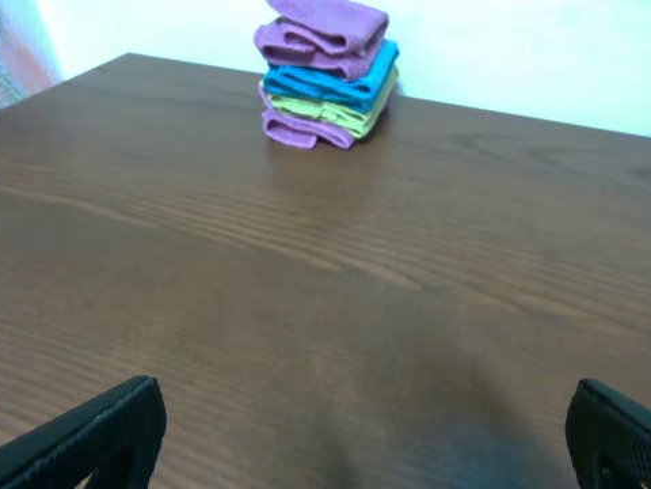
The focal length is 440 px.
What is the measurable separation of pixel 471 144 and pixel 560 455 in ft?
1.157

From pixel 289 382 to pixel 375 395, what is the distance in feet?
0.169

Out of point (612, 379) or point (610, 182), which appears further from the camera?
point (610, 182)

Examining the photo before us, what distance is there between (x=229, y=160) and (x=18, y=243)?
0.630 feet

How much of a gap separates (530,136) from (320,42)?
27.4cm

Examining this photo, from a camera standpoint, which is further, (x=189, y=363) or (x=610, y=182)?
(x=610, y=182)

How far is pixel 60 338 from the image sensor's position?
0.293 meters

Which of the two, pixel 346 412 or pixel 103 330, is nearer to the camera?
pixel 346 412

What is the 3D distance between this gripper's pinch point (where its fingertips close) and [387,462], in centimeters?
15.9

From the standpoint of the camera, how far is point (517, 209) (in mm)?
399

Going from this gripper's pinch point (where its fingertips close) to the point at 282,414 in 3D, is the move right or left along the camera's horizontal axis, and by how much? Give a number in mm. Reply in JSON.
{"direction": "left", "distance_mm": 31}

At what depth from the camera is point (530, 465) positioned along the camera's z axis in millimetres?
225

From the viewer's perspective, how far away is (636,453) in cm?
6.8

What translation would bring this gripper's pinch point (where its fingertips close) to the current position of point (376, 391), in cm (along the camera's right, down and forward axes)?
(2.3, 5.4, 16.5)

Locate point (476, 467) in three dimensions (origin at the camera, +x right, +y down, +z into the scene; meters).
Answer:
(0.080, 0.118, 0.225)

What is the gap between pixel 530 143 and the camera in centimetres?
49.8

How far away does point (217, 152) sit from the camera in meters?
0.472

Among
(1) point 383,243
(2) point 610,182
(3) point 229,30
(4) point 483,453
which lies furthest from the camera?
(3) point 229,30

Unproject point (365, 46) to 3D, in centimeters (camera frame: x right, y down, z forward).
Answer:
(4.2, -20.6, 45.6)

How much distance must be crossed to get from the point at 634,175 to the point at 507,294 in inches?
10.34

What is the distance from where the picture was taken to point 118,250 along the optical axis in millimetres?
356

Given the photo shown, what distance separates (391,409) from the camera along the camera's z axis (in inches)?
9.91

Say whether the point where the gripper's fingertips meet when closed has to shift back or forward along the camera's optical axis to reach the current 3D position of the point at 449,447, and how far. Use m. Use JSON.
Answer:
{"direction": "forward", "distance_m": 0.139}

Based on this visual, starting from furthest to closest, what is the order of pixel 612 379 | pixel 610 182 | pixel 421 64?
pixel 421 64 → pixel 610 182 → pixel 612 379

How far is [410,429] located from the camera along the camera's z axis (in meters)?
0.242

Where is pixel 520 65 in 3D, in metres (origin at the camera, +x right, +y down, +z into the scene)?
(0.250, -0.229, 0.543)

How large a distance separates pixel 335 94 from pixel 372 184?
104mm
